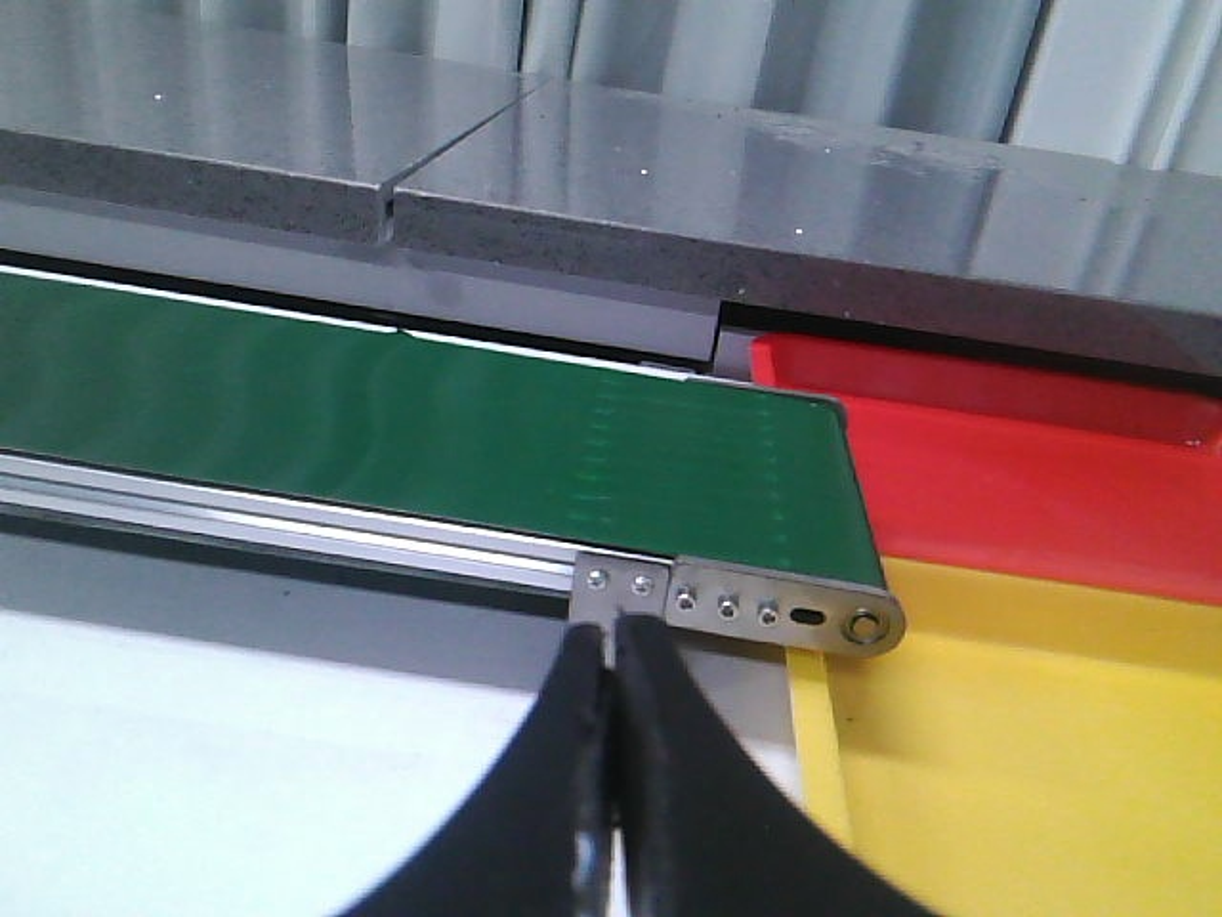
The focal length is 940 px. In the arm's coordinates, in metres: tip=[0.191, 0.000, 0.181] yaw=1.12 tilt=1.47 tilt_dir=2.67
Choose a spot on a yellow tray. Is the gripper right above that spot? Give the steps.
Yellow tray: at (1072, 767)
Where the gripper would land: below the image
Error right in the image ≈ 0.188 m
Error up in the image ≈ 0.170 m
Image right, in the arm's axes = (cos(yaw), sin(yaw)) = (cos(1.12), sin(1.12)) = (0.436, 0.900)
Image up, in the arm's axes = (-sin(yaw), cos(yaw)) = (-0.900, 0.436)
Move = error right × image right + error up × image up = 0.188 × (0.436, 0.900) + 0.170 × (-0.900, 0.436) = (-0.071, 0.243) m
Target = tip + move = (0.191, 0.000) + (-0.071, 0.243) = (0.120, 0.243) m
Distance to move = √((-0.071)² + 0.243²) = 0.253 m
Lined up (within 0.02 m)? 0.253 ≥ 0.02, so no
